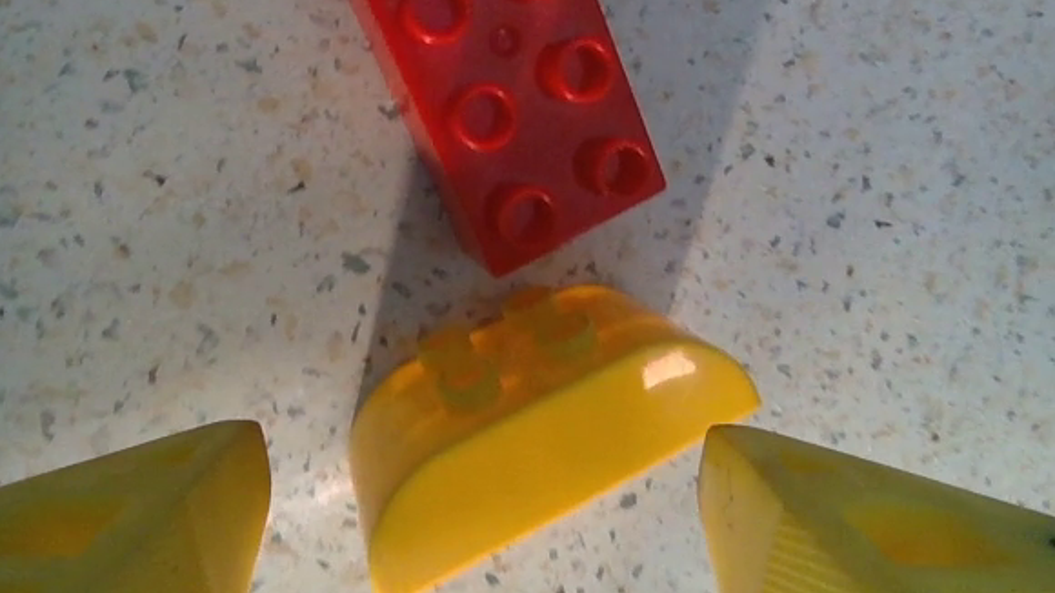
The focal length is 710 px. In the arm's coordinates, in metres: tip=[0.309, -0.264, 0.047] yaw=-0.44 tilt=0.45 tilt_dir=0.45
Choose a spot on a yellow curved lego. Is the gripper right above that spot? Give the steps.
Yellow curved lego: at (528, 432)
Where the gripper would land: (475, 451)
Gap right in the image ~ 0.008 m
Gap up in the image ~ 0.002 m
Image right, in the arm's axes = (cos(yaw), sin(yaw)) = (cos(-0.44), sin(-0.44)) = (0.905, -0.426)
Image up, in the arm's axes = (-sin(yaw), cos(yaw)) = (0.426, 0.905)
Move = gap right * image right + gap up * image up = 0.008 * (0.905, -0.426) + 0.002 * (0.426, 0.905) = (0.008, -0.002) m
Target = tip + move = (0.309, -0.264) + (0.008, -0.002) = (0.317, -0.266) m
Distance to move = sqrt(0.008**2 + (-0.002)**2) = 0.008 m
Lined up (within 0.02 m)? 0.008 < 0.02, so yes
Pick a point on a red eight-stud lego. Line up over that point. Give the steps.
Red eight-stud lego: at (482, 22)
Where the gripper would land: (475, 451)
Gap right in the image ~ 0.005 m
Gap up in the image ~ 0.058 m
Image right, in the arm's axes = (cos(yaw), sin(yaw)) = (cos(-0.44), sin(-0.44)) = (0.905, -0.426)
Image up, in the arm's axes = (-sin(yaw), cos(yaw)) = (0.426, 0.905)
Move = gap right * image right + gap up * image up = 0.005 * (0.905, -0.426) + 0.058 * (0.426, 0.905) = (0.029, 0.050) m
Target = tip + move = (0.309, -0.264) + (0.029, 0.050) = (0.338, -0.214) m
Distance to move = sqrt(0.029**2 + 0.050**2) = 0.058 m
Lined up to begin with (within 0.02 m)? 0.058 >= 0.02, so no
